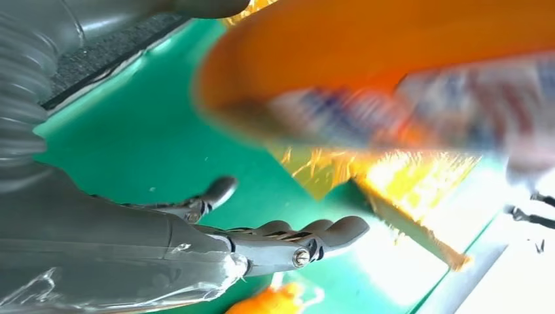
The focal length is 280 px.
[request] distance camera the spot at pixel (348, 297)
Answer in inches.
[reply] 17.6 inches.
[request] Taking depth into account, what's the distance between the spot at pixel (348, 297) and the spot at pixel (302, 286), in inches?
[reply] 4.2 inches.
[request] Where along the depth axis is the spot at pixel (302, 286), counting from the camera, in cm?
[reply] 39.0 centimeters.
